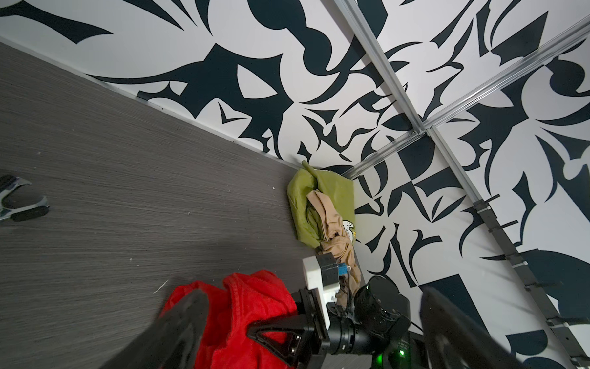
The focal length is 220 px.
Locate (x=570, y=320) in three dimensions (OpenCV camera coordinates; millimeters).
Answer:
(684, 318, 506)

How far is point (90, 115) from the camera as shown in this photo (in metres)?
0.39

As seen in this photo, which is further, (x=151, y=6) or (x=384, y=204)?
(x=384, y=204)

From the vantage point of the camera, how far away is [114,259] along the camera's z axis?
32.6 centimetres

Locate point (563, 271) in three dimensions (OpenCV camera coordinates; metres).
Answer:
(0.701, 0.215, 0.529)

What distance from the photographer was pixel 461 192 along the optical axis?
0.71 m

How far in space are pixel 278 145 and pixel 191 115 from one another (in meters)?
0.27

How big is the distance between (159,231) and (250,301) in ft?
0.64

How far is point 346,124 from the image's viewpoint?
728 millimetres

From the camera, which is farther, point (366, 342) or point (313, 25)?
point (313, 25)

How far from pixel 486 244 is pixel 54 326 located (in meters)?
0.93

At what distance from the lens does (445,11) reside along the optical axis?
46.9 cm

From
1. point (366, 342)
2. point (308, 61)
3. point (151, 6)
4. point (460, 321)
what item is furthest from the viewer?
point (308, 61)

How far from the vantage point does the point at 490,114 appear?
2.276 ft

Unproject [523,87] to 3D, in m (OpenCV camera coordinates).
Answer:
(0.740, -0.292, 0.648)

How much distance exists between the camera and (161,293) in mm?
348

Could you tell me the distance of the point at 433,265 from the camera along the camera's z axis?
724mm

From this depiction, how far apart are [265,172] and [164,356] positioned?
59.9 centimetres

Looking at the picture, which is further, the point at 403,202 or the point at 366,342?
the point at 403,202

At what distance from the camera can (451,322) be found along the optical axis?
7.5 centimetres

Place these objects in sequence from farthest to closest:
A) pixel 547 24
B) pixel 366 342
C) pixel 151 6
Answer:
pixel 547 24 > pixel 151 6 > pixel 366 342

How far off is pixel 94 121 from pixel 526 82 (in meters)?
1.13

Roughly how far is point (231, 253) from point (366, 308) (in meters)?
0.27
